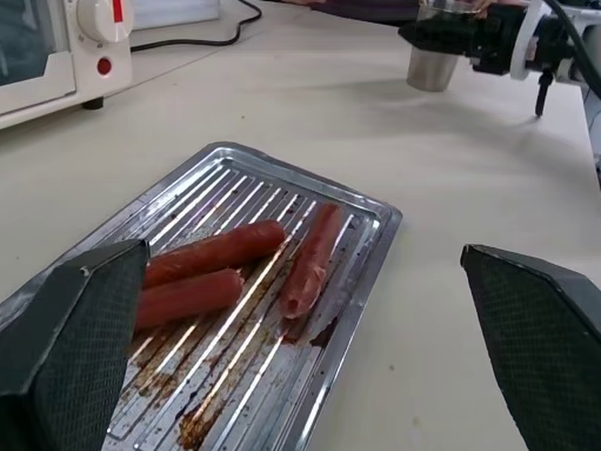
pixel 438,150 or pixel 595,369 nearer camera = Pixel 595,369.
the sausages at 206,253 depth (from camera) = 22.4 cm.
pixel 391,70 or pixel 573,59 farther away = Pixel 391,70.
